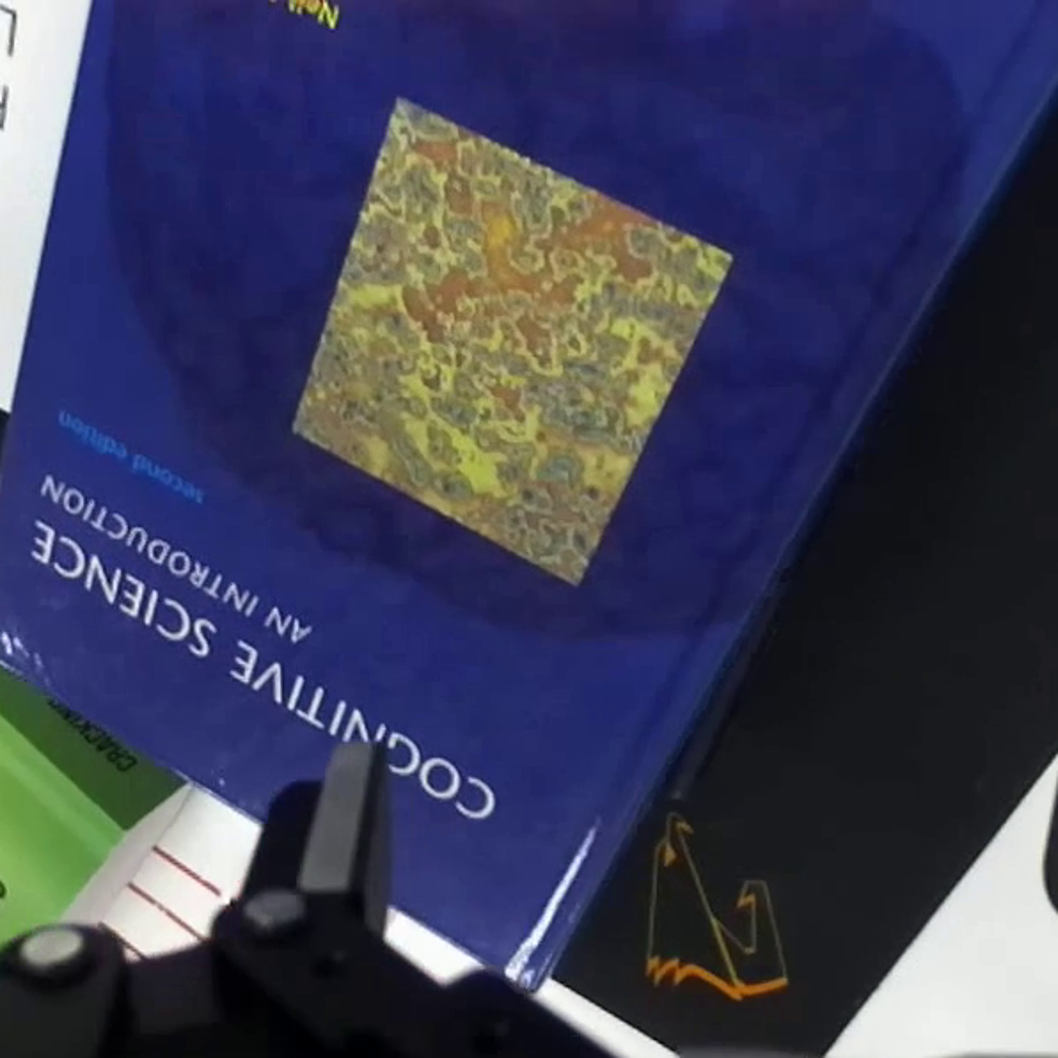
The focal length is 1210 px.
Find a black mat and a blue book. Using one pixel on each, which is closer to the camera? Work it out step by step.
Black mat: pixel (959, 584), depth ≈ 31.7 cm
Blue book: pixel (478, 407), depth ≈ 25.6 cm
Compare the depths: 25.6 < 31.7
Answer: blue book
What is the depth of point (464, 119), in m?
0.237
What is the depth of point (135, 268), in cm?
27.6
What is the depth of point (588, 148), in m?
0.230
